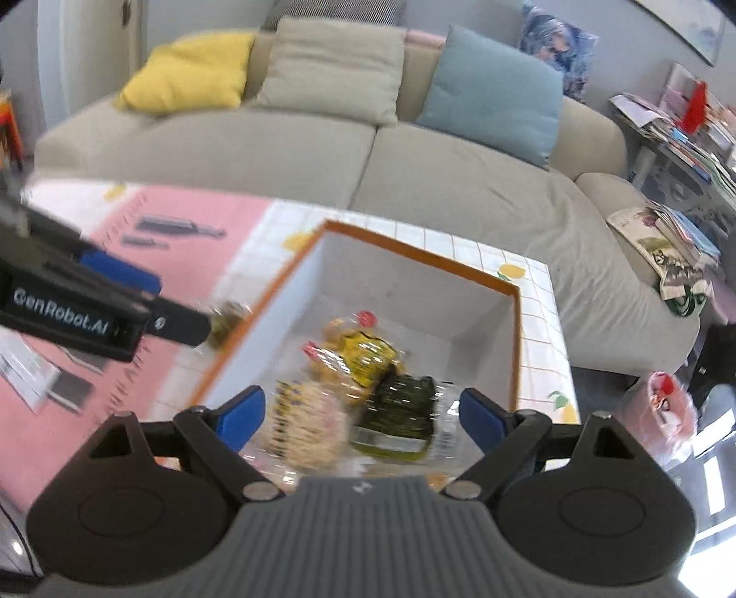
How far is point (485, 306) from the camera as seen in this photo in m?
0.356

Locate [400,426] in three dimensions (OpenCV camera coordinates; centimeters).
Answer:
(3.2, 10.5, 29.9)

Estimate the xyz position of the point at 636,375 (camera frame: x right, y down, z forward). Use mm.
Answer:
(764, 184, 736)

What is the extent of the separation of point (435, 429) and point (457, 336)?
140 mm

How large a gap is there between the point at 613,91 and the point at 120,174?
1755mm

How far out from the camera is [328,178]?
2.185ft

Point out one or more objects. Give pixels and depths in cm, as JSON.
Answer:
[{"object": "yellow packet", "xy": [363, 359], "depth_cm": 34.0}, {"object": "dark green packet", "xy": [400, 409], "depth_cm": 30.6}, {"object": "pale patterned packet", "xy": [308, 422], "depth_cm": 28.4}]

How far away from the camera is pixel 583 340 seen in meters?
0.686

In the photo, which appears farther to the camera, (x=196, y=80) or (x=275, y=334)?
(x=196, y=80)

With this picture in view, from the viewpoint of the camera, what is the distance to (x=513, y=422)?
0.290 feet

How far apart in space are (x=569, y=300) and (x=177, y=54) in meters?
1.416

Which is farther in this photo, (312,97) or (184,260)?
(312,97)

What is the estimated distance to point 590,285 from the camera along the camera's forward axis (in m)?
0.631

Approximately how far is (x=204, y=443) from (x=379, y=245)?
0.990 feet

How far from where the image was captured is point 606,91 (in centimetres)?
95.4

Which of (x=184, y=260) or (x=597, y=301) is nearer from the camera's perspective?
(x=184, y=260)

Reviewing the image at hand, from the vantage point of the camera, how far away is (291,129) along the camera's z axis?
2.569 ft

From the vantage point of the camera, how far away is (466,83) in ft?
2.868
